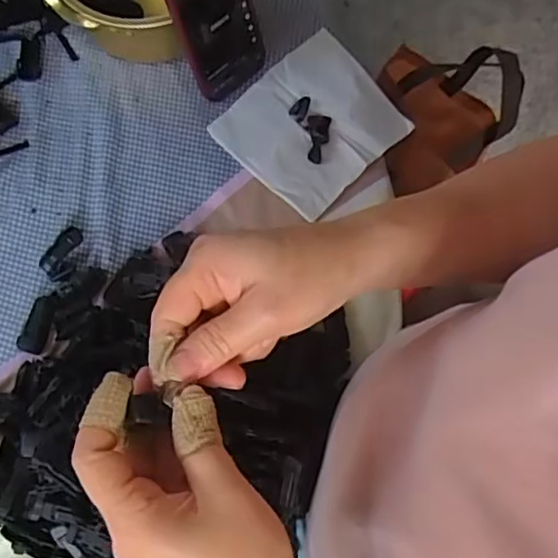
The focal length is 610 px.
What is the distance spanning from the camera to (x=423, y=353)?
1.085 feet

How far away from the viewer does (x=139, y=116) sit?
58.7 centimetres

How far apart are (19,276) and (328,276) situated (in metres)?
0.36

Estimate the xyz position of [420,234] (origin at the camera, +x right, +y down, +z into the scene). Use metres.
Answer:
(0.069, -0.022, 0.310)

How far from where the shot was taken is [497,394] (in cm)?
22.6

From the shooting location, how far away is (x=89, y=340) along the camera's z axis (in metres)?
0.48

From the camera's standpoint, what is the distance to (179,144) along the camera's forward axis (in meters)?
0.58

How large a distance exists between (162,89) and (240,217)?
0.16 meters

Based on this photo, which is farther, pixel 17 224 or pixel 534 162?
pixel 17 224

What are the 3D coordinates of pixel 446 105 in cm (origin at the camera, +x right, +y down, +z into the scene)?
(25.6, -26.7, 97.7)

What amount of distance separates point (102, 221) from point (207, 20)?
0.665ft

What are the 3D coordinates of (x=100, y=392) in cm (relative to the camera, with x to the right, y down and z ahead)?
(-7.8, 4.9, 25.5)

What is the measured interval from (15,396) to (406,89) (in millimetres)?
689

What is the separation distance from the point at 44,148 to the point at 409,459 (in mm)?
460

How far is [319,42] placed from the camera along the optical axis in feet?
2.06

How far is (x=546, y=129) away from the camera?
1.63m

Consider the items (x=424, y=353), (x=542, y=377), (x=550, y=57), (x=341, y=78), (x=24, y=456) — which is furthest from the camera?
(x=550, y=57)

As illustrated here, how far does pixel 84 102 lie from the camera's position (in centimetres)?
58.5

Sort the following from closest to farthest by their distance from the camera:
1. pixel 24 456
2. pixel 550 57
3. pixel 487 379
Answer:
pixel 487 379
pixel 24 456
pixel 550 57

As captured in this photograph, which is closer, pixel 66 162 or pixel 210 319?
pixel 210 319

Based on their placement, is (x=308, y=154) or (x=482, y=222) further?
(x=308, y=154)

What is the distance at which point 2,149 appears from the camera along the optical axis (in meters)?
0.56

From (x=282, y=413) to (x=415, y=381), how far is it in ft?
0.47
